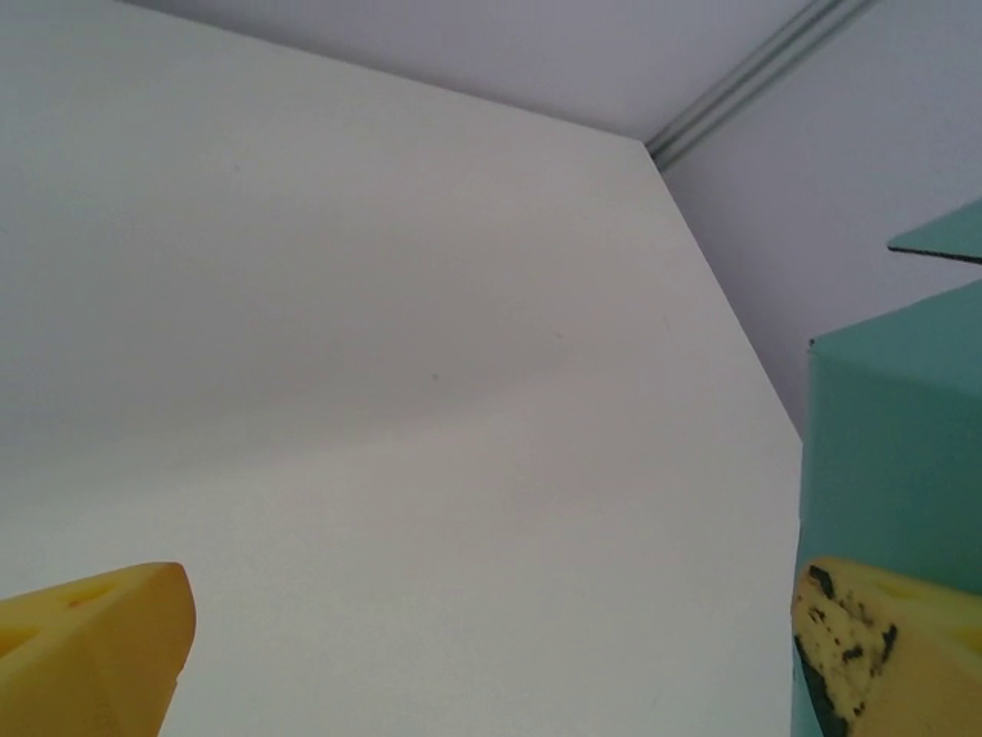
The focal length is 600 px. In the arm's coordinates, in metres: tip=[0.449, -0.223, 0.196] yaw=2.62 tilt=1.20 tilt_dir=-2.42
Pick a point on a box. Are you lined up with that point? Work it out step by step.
Box: at (892, 472)
Spot straight below the gripper: (172, 704)
Error right in the image ≈ 0.047 m
Error up in the image ≈ 0.018 m
Image right, in the arm's axes = (cos(yaw), sin(yaw)) = (cos(2.62), sin(2.62)) = (-0.867, 0.498)
Image up, in the arm's axes = (-sin(yaw), cos(yaw)) = (-0.498, -0.867)
Move = error right * image right + error up * image up = 0.047 * (-0.867, 0.498) + 0.018 * (-0.498, -0.867) = (-0.050, 0.008) m
Goal = tip + move = (0.449, -0.223) + (-0.050, 0.008) = (0.399, -0.215) m
Length of the move = sqrt((-0.050)^2 + 0.008^2) = 0.051 m
Lined up (within 0.02 m)? 0.051 >= 0.02, so no
